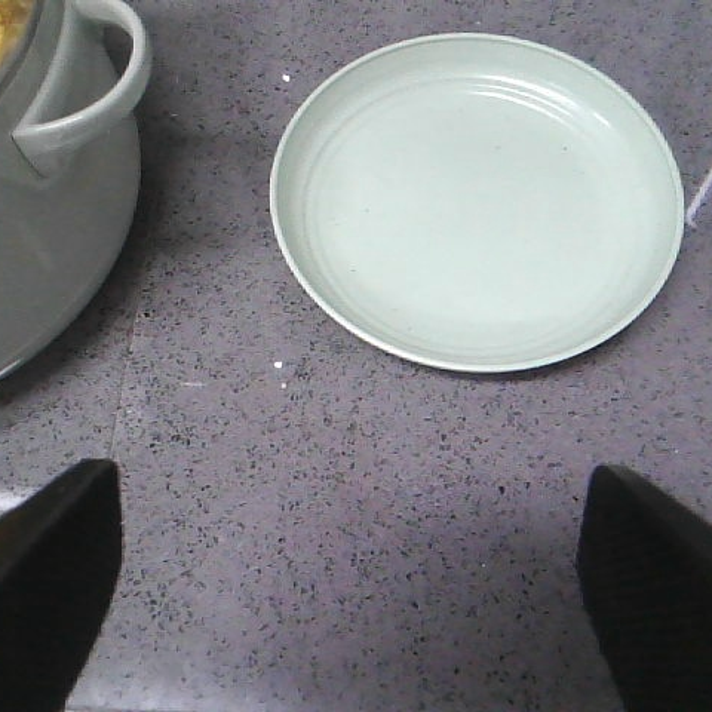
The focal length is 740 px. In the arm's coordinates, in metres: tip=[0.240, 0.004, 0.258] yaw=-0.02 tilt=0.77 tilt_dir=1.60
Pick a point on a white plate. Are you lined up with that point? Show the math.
White plate: at (475, 196)
Where the gripper would land if lowered vertically: (373, 595)
Gap right in the image ≈ 0.051 m
Gap up in the image ≈ 0.191 m
Image right, in the arm's axes = (cos(yaw), sin(yaw)) = (cos(-0.02), sin(-0.02)) = (1.000, -0.020)
Image up, in the arm's axes = (-sin(yaw), cos(yaw)) = (0.020, 1.000)
Move = gap right * image right + gap up * image up = 0.051 * (1.000, -0.020) + 0.191 * (0.020, 1.000) = (0.055, 0.190) m
Goal = tip + move = (0.240, 0.004) + (0.055, 0.190) = (0.295, 0.194) m
Length of the move = sqrt(0.055^2 + 0.190^2) = 0.198 m
Lined up (within 0.02 m)? 0.198 >= 0.02, so no
